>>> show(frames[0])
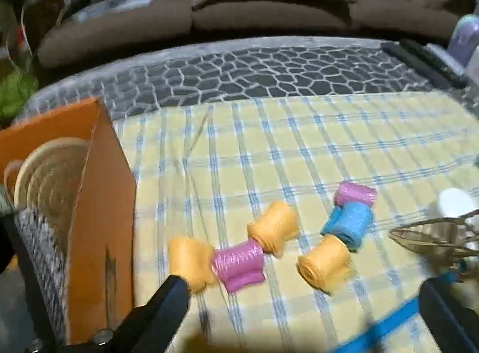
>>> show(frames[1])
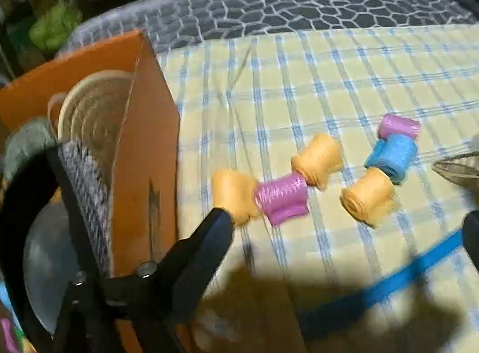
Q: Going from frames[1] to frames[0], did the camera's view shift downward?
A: no
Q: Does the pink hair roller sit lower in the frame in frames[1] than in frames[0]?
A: no
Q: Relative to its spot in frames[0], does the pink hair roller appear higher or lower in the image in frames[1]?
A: higher
